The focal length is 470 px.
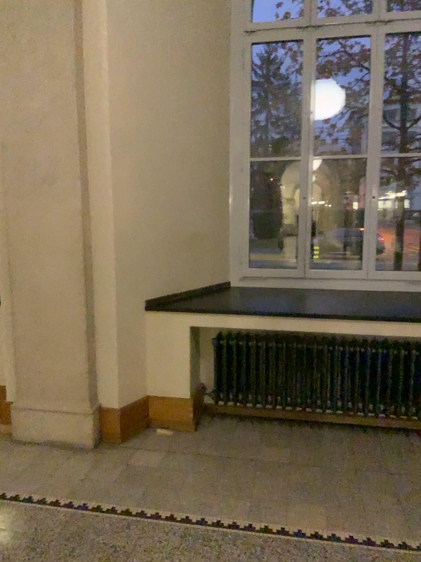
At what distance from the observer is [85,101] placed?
9.72ft

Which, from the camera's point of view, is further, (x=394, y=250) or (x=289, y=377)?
(x=394, y=250)

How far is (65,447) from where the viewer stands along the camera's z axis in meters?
3.13

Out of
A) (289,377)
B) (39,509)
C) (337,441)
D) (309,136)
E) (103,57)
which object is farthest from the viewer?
(309,136)

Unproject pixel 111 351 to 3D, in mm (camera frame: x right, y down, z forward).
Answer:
(-661, 516, 3162)

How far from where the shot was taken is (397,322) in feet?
10.1

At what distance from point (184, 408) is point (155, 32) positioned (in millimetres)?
2694

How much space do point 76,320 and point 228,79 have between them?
7.96 ft

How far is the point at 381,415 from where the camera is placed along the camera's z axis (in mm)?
3248

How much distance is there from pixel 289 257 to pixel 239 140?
1105 millimetres

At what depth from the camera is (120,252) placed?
10.3 ft

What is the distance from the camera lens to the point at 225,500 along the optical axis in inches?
99.6

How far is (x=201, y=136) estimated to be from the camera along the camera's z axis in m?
3.82

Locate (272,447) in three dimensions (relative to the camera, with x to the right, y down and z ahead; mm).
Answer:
(413, 1147, 3104)

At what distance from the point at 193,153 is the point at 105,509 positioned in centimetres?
257

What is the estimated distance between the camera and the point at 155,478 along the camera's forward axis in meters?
2.74

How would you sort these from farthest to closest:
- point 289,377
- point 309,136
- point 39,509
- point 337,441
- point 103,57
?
1. point 309,136
2. point 289,377
3. point 337,441
4. point 103,57
5. point 39,509

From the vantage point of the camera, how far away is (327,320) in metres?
3.14

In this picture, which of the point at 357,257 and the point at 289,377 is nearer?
the point at 289,377

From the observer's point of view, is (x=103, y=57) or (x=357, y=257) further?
(x=357, y=257)

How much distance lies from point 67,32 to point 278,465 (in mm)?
2959

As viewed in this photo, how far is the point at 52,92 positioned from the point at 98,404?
6.70 feet

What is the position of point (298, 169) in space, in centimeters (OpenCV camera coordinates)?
(77, -91, 405)
